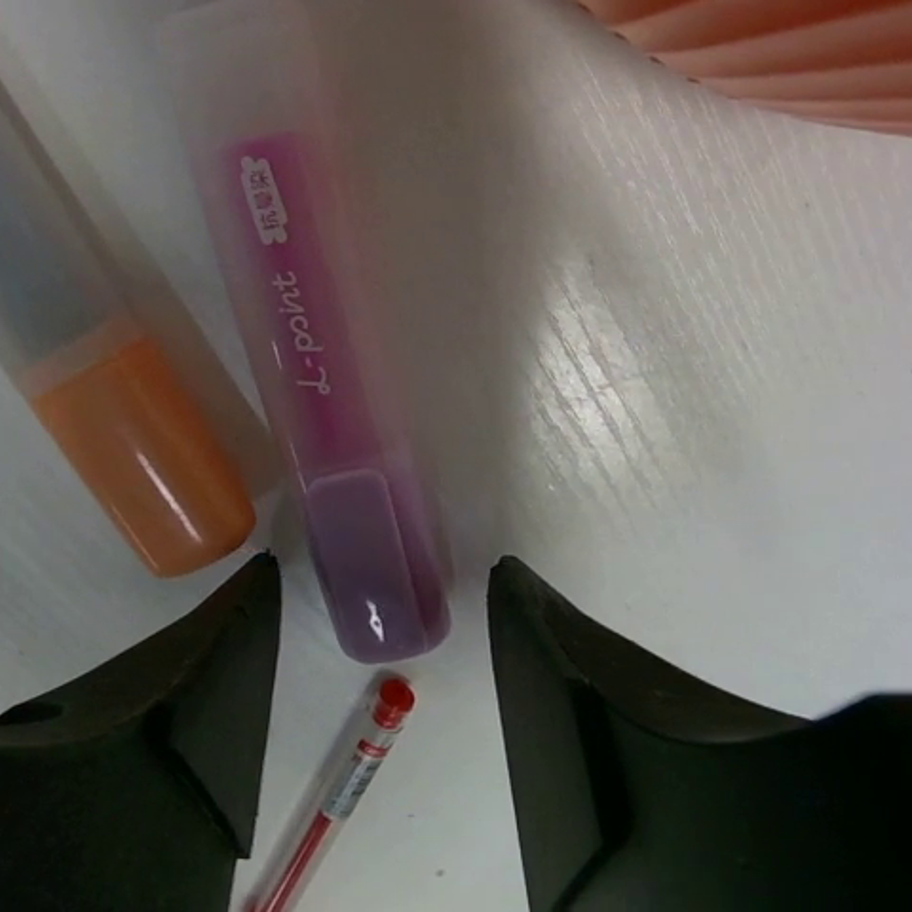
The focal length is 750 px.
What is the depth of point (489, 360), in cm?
13.7
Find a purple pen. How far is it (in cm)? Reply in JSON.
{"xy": [238, 56], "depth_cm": 11.4}
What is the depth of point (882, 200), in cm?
12.5
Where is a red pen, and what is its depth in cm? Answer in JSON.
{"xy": [369, 749], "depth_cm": 16.8}
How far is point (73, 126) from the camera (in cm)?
12.0
